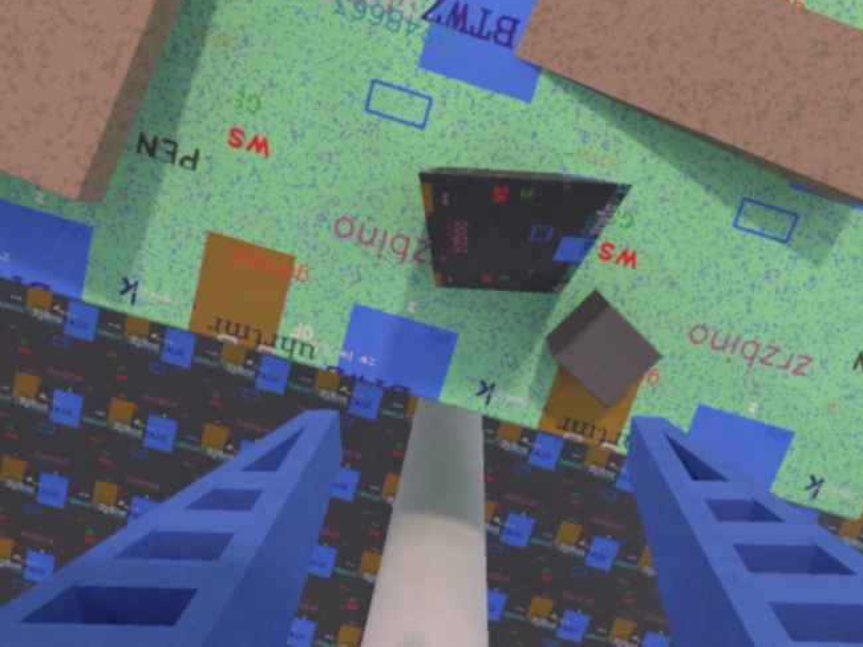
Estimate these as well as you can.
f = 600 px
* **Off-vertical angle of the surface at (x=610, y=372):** 90°
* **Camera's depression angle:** 74°
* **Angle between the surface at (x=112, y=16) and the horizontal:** 10°
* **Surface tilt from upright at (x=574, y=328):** 1°
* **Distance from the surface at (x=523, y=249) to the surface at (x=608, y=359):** 7.0 cm
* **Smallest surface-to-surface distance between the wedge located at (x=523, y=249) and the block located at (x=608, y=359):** 1.0 cm
